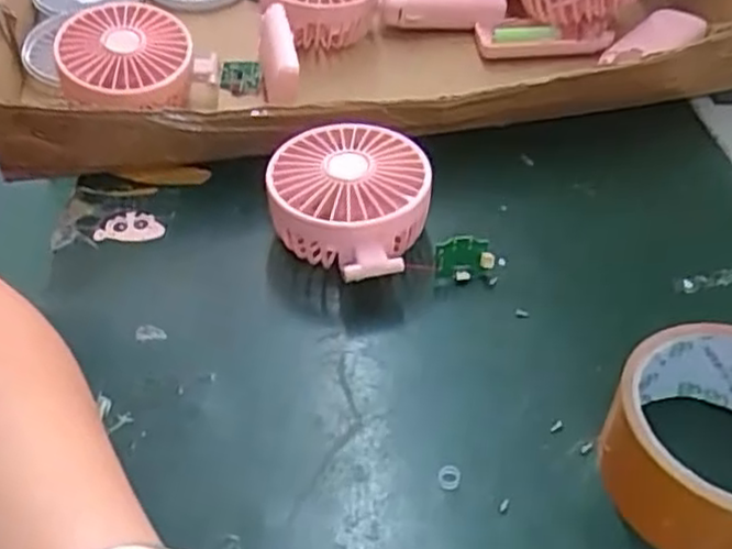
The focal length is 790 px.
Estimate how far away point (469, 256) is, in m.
0.415
